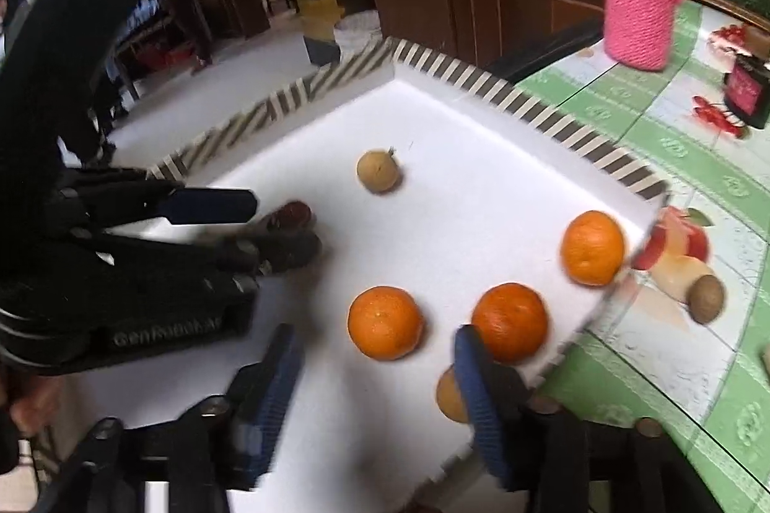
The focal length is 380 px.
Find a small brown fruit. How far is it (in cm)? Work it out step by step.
Pixel: (380, 173)
Opposite edges: (370, 150), (386, 192)
Apparent size = √((386 − 370)² + (192 − 150)²) = 45 px
Real size ≈ 2.5 cm
Distance = focal length × real size / apparent size = 380 × 2.5 / 45 = 21.1 cm
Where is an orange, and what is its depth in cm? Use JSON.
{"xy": [511, 321], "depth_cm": 13.4}
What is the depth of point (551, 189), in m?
0.199
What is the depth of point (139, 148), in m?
2.071
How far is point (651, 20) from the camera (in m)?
0.244
